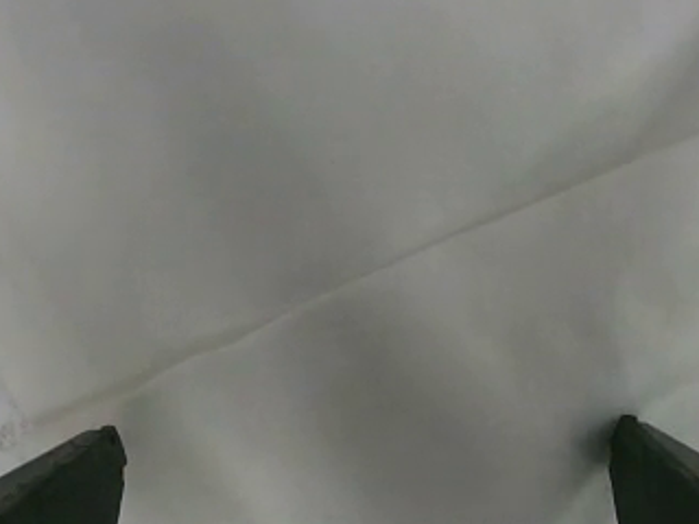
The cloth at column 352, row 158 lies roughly 50 mm from the fingertips.
